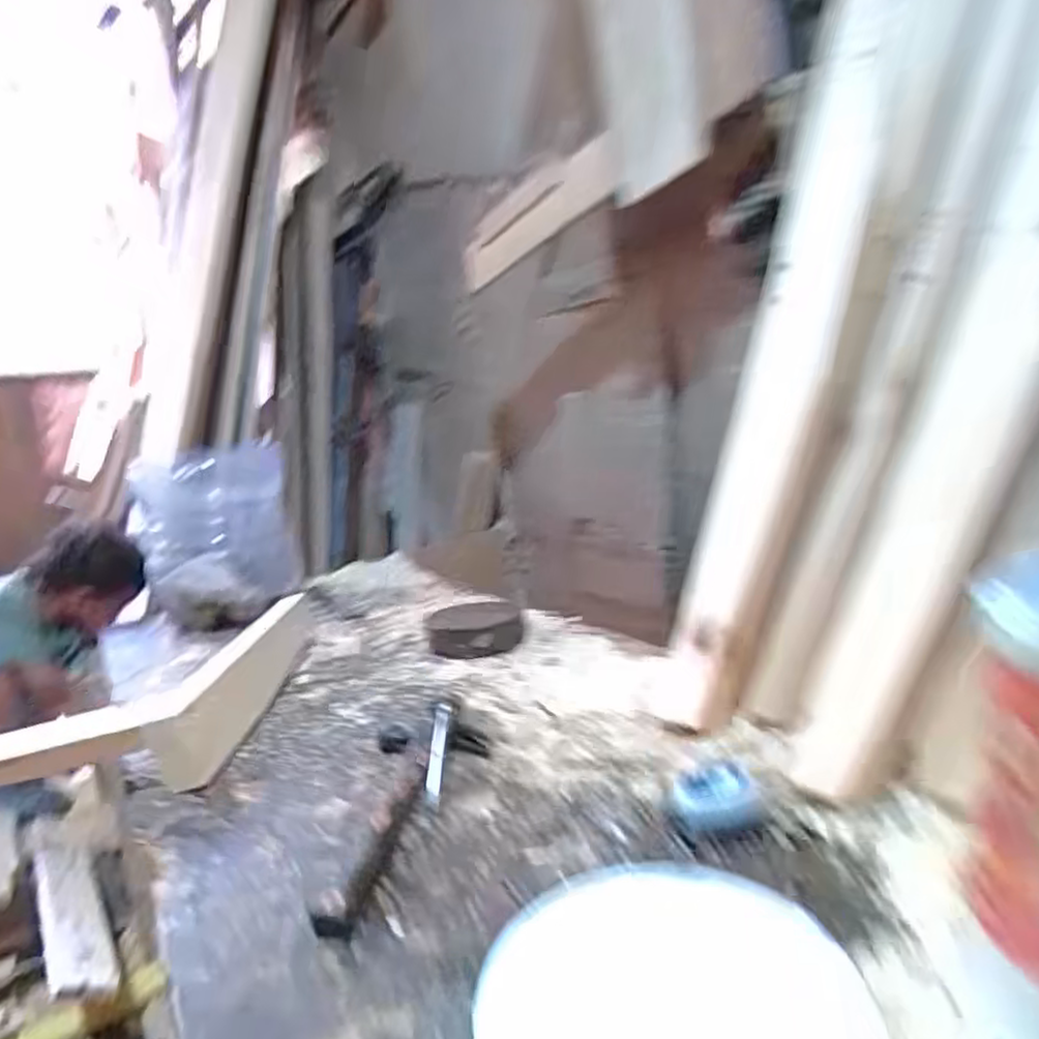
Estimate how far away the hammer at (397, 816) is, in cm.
56.3
